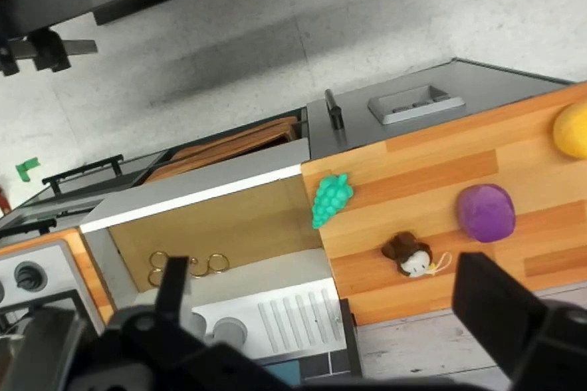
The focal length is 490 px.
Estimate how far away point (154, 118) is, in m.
1.224
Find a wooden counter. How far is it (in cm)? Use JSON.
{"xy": [431, 173], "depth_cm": 59.4}
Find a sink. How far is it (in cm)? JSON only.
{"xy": [243, 219], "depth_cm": 75.1}
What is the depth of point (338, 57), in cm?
111.0
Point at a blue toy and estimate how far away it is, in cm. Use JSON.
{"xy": [332, 200], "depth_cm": 60.5}
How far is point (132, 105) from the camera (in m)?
1.217
